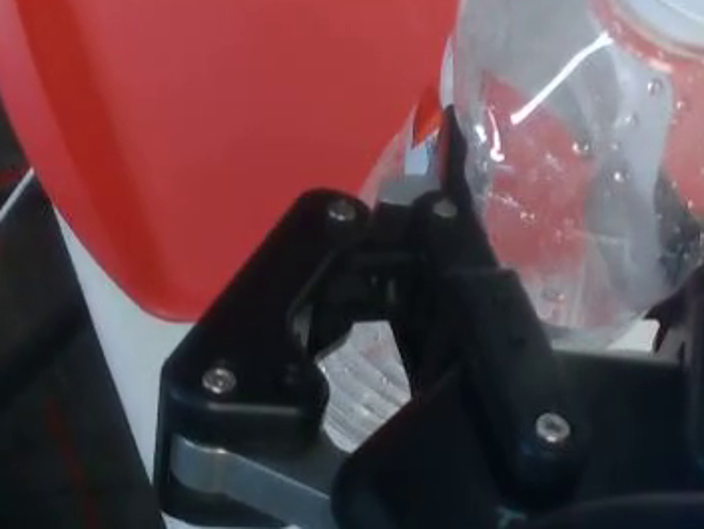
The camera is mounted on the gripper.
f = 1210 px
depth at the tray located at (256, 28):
575 millimetres
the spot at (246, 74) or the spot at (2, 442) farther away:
the spot at (2, 442)
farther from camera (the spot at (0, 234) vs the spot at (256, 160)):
the spot at (0, 234)
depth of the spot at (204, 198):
614 millimetres
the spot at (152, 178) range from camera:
617 millimetres
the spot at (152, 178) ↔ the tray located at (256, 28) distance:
96 millimetres
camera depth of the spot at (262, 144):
596 millimetres
